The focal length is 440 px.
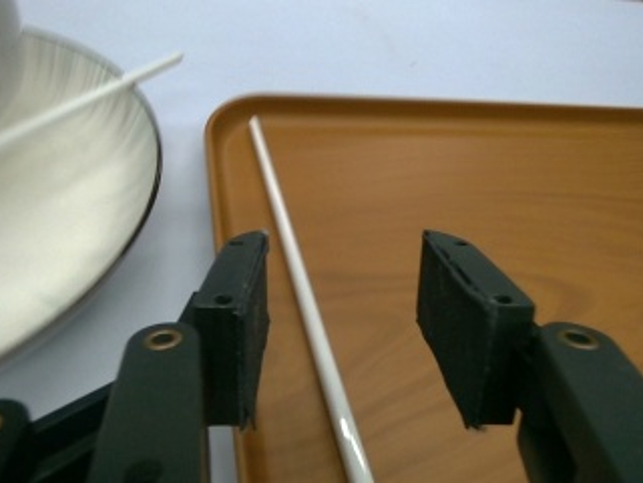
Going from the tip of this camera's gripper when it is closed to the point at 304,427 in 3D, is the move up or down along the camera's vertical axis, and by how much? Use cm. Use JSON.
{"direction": "down", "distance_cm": 5.0}

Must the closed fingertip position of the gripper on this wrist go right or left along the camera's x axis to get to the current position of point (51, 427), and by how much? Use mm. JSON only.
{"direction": "left", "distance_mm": 42}

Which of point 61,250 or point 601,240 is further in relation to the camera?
point 601,240

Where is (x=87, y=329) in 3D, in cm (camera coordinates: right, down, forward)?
(-7.8, 2.9, 14.0)

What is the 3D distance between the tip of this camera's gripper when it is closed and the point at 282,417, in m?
0.05

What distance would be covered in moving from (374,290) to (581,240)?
0.12 metres

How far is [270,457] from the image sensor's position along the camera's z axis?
0.13 m

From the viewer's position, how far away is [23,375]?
0.13 m

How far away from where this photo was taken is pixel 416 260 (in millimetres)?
186

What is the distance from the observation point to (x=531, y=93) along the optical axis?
1.006ft

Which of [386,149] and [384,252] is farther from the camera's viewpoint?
[386,149]

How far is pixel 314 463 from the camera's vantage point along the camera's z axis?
128 millimetres

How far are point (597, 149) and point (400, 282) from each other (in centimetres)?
18.3

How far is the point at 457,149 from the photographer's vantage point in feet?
0.80

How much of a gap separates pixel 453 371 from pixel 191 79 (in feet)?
0.69

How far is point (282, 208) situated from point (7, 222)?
4.04 inches

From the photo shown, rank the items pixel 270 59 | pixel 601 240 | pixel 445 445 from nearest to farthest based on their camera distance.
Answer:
1. pixel 445 445
2. pixel 601 240
3. pixel 270 59

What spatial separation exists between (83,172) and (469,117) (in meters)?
0.21

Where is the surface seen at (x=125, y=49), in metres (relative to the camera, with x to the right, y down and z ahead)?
(-0.111, -0.109, 0.241)

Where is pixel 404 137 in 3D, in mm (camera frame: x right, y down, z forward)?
(45, -56, 239)

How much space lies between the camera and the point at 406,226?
0.20 metres

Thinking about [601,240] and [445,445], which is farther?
[601,240]

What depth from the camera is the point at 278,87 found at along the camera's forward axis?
0.25 metres

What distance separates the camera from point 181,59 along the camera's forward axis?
24.5 centimetres

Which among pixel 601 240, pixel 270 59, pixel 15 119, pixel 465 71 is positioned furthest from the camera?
pixel 465 71

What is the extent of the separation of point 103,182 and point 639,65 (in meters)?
0.43

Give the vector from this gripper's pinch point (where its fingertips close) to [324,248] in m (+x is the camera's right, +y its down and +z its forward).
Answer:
(-0.003, -0.005, 0.065)
